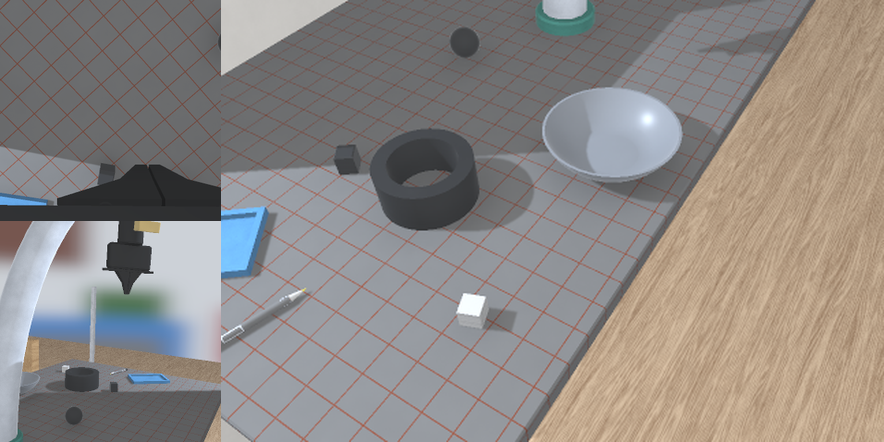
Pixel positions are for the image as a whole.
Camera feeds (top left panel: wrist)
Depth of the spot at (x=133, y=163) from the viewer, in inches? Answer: 18.7 in
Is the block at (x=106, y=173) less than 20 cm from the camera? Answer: no
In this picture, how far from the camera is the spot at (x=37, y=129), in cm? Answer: 46.4 cm
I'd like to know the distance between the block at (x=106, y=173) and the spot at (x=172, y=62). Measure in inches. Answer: 7.2 in
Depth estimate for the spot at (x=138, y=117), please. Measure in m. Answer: 0.457 m
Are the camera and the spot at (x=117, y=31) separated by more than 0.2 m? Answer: yes
